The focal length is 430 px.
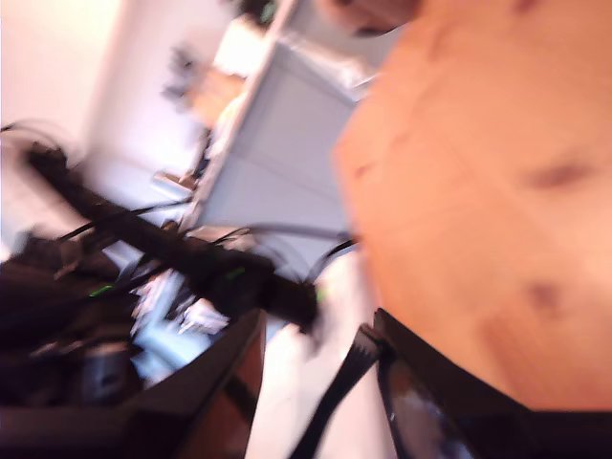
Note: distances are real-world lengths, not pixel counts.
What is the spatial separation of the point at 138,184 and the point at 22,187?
2454 mm

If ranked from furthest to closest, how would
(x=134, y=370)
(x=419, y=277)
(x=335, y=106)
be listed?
1. (x=335, y=106)
2. (x=419, y=277)
3. (x=134, y=370)

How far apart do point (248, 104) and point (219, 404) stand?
6.696 ft

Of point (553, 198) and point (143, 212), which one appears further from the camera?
point (143, 212)

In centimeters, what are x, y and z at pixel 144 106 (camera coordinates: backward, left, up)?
(-247.6, 95.5, 71.3)

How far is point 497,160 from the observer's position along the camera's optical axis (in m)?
0.366

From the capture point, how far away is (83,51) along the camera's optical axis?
7.001 feet

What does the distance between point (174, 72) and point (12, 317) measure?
2.439 metres

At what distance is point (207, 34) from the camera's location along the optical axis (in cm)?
233.6

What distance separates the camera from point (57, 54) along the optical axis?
2.126m

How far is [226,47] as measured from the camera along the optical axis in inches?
90.79

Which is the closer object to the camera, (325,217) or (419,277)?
(419,277)

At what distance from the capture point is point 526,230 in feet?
1.001

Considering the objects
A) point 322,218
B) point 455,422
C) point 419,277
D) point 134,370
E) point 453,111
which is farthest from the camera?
point 322,218

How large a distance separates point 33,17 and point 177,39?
2.174 feet

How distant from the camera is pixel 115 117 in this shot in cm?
248.9

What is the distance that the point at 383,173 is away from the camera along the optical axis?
56.6 centimetres

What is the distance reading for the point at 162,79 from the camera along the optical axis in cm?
241.5

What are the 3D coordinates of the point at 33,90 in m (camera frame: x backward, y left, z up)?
(-2.183, 1.402, 0.712)

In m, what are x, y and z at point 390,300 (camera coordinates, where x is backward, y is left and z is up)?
(-0.424, -0.077, -0.068)

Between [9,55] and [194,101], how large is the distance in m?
0.895

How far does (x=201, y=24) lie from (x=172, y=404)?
8.427 feet

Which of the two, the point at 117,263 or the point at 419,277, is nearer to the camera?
the point at 117,263
